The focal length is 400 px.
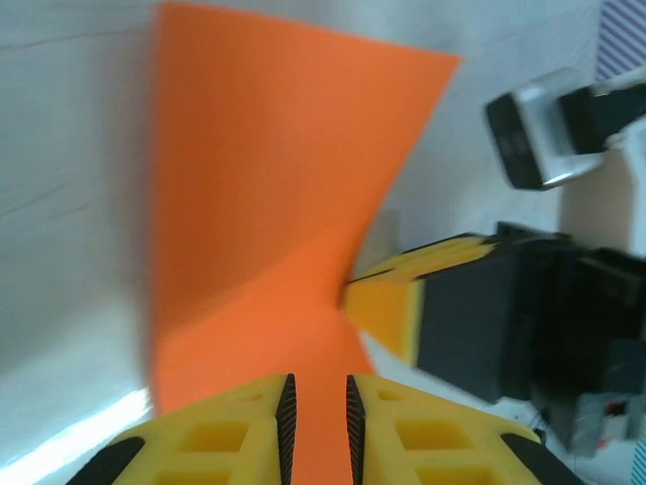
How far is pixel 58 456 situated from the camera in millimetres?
103

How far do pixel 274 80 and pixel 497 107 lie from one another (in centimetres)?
9.6

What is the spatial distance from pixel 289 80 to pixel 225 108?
1.14 inches

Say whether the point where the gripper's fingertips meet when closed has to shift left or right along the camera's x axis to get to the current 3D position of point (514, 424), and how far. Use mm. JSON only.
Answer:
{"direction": "right", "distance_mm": 32}

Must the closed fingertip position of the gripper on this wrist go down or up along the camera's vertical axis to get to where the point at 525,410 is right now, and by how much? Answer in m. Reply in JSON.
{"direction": "down", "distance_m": 0.139}

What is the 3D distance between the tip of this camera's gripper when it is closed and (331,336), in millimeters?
82

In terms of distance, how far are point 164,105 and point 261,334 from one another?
3.30 inches

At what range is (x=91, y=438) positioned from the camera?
10.8 cm

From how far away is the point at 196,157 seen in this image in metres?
0.12

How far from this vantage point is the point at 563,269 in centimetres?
14.3

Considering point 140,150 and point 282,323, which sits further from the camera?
point 282,323

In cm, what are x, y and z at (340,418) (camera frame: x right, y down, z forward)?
(1.1, 8.2, 18.6)

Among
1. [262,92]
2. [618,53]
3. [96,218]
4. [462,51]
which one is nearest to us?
[96,218]

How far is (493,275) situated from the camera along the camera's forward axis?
0.14m

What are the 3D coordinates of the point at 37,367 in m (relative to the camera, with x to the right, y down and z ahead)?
(-0.069, 0.030, 0.097)

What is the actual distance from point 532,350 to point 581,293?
28 millimetres

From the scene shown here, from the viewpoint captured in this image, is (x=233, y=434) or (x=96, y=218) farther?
(x=96, y=218)

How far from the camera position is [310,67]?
145mm

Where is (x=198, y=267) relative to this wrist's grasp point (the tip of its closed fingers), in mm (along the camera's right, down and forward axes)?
(-38, -28, 31)

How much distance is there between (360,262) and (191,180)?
9.0cm

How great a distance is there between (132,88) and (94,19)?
0.02 metres

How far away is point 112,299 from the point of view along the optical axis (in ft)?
0.35

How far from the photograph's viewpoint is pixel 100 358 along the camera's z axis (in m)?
0.11

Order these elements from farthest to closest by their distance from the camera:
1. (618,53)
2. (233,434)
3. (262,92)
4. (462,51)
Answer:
1. (618,53)
2. (462,51)
3. (262,92)
4. (233,434)

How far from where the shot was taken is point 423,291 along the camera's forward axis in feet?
0.47

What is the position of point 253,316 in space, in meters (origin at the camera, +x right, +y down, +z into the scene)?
(-0.023, 0.026, 0.142)

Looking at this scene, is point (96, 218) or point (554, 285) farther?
point (554, 285)
